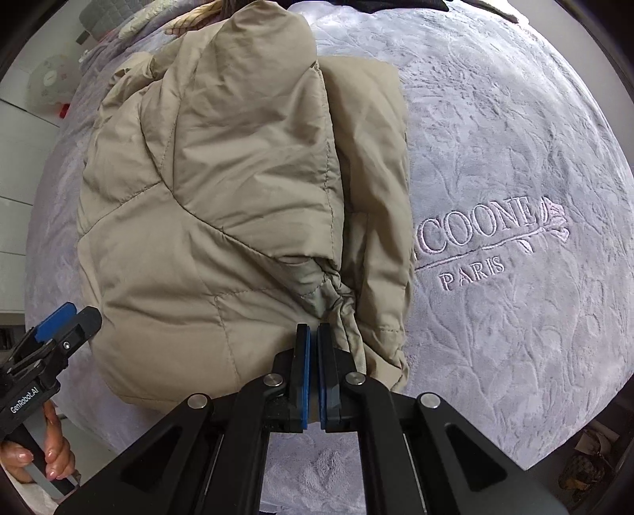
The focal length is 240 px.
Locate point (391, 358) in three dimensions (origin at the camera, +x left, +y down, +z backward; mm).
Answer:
(-34, 38, -92)

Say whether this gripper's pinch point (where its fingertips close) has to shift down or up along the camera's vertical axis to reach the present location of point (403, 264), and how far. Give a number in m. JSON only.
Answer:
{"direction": "up", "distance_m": 0.038}

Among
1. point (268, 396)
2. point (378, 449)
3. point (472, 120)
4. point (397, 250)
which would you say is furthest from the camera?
point (472, 120)

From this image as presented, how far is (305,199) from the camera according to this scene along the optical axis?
10.1 cm

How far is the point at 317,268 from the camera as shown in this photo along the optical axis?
0.328 feet

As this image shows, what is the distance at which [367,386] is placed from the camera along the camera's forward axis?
0.07 m

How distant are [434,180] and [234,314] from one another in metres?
0.14

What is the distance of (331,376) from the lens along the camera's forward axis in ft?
0.25

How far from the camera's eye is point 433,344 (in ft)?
0.38

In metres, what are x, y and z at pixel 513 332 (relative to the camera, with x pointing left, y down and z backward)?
(-0.121, 0.039, -0.103)

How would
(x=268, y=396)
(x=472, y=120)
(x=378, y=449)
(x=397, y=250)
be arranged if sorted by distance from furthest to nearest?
(x=472, y=120), (x=397, y=250), (x=268, y=396), (x=378, y=449)

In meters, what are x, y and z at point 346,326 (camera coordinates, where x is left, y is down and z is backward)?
(-0.015, 0.024, -0.097)

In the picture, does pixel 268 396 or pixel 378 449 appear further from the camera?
pixel 268 396

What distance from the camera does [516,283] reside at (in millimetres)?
109

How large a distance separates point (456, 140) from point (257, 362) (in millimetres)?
195

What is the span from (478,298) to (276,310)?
0.366ft

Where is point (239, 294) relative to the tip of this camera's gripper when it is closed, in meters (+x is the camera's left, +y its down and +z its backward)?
(0.033, -0.024, 0.021)

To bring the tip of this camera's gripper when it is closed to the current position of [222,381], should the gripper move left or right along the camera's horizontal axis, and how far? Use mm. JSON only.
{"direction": "left", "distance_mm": 43}

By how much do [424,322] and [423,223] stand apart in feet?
0.19

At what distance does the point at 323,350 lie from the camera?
0.286 feet

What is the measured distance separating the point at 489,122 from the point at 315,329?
21.7 centimetres

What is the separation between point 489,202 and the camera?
0.12m

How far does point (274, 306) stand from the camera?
0.11 m

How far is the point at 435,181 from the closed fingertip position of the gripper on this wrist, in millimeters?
122

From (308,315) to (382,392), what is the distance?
0.05 metres

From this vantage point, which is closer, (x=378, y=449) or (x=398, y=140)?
(x=378, y=449)
